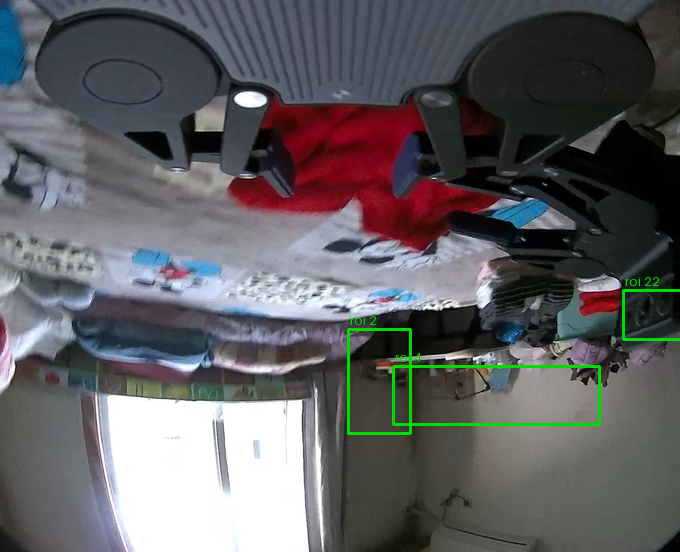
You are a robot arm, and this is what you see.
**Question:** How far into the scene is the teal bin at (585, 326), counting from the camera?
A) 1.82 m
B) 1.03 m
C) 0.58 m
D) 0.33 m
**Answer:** B) 1.03 m

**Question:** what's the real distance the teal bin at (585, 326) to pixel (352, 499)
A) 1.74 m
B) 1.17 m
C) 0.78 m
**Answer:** A) 1.74 m

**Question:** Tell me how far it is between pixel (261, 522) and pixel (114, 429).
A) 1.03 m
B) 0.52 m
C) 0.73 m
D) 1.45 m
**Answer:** A) 1.03 m

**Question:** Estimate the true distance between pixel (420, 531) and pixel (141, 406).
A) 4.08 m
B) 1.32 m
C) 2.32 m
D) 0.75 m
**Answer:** C) 2.32 m

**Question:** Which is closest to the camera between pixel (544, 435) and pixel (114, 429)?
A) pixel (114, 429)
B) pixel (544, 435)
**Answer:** A) pixel (114, 429)

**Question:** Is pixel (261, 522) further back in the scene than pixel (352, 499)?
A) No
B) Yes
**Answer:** A) No

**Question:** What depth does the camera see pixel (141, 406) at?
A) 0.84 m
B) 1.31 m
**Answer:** B) 1.31 m

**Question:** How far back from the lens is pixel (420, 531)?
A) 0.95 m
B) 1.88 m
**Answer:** B) 1.88 m

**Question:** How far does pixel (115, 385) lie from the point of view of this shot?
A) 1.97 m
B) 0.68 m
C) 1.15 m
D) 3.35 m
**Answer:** C) 1.15 m

